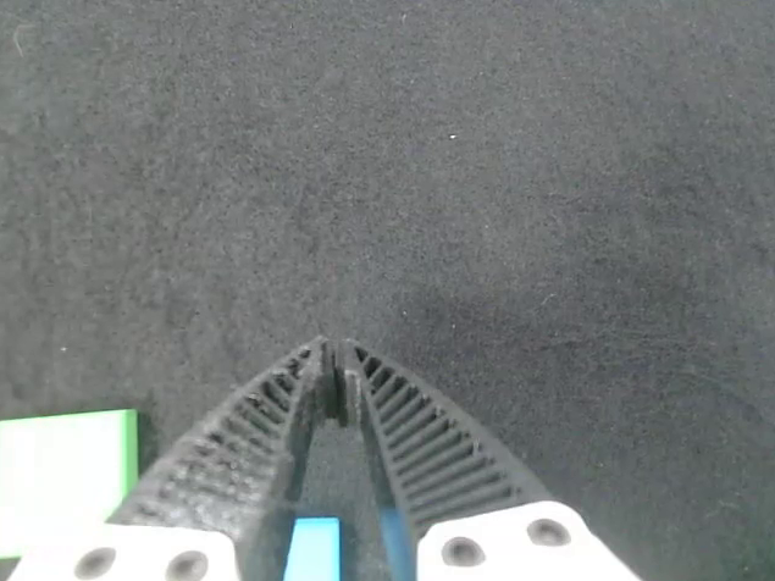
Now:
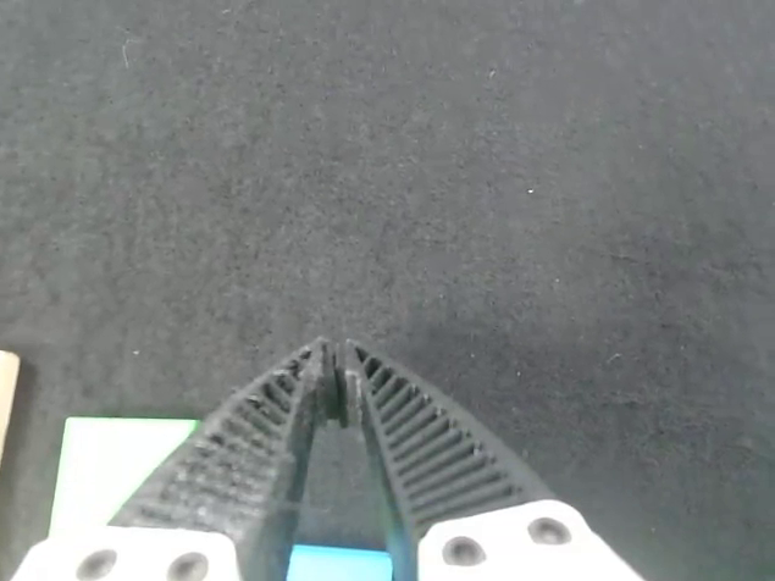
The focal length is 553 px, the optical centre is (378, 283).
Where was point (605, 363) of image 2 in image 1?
[541, 305]
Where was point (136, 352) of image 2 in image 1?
[63, 348]
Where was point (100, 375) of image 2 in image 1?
[30, 375]
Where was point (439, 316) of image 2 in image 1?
[369, 278]
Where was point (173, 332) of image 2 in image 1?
[99, 324]
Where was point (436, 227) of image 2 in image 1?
[358, 187]
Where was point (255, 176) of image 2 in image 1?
[167, 154]
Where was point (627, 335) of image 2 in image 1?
[561, 274]
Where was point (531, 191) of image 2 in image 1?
[454, 137]
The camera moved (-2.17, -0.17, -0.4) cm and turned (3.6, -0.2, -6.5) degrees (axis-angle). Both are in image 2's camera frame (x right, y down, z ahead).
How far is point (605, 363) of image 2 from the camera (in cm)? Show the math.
In image 1: (541, 305)
Lens distortion: small
With the camera's turn undone = (541, 305) rotated by (-3.6, 0.2, 6.5) degrees = (538, 358)
Parallax in x = 538 - 605 = -67 px
Pixels from centre = 538 - 378 = 160 px
Depth = (focal length · move right - pixels from centre · move ahead) / parallax = (553 · (-2.17) - 160 · (-0.4)) / (-67) = (-1200.01 - (-64)) / (-67) = -1136.01 / (-67) = 17.0 cm
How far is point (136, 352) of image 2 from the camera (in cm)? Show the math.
In image 1: (63, 348)
Lens distortion: small
With the camera's turn undone = (63, 348) rotated by (-3.6, 0.2, 6.5) degrees = (56, 347)
Parallax in x = 56 - 136 = -80 px
Pixels from centre = 56 - 378 = -322 px
Depth = (focal length · move right - pixels from centre · move ahead) / parallax = (553 · (-2.17) - (-322) · (-0.4)) / (-80) = (-1200.01 - 128.8) / (-80) = -1328.81 / (-80) = 16.6 cm
